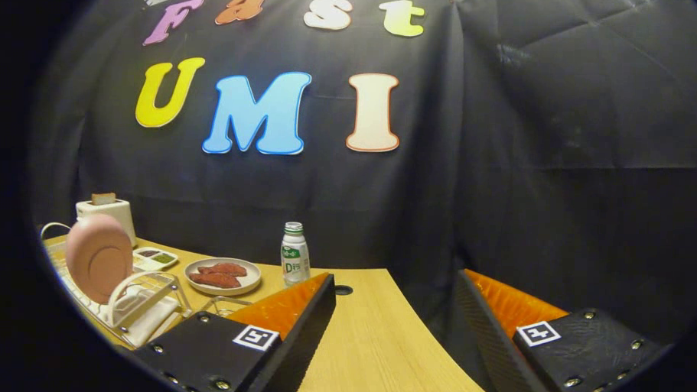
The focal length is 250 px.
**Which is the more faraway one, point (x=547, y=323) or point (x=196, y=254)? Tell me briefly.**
Between point (x=547, y=323) and point (x=196, y=254), the object deeper in the scene is point (x=196, y=254).

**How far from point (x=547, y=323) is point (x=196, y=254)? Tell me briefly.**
Taking depth into account, point (x=196, y=254) and point (x=547, y=323) are 87.2 cm apart.

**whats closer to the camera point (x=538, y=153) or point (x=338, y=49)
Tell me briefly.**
Of point (x=538, y=153) and point (x=338, y=49), nearest the camera position is point (x=538, y=153).

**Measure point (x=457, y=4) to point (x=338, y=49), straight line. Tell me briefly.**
As the crow flies, point (x=457, y=4) to point (x=338, y=49) is 61.2 cm.

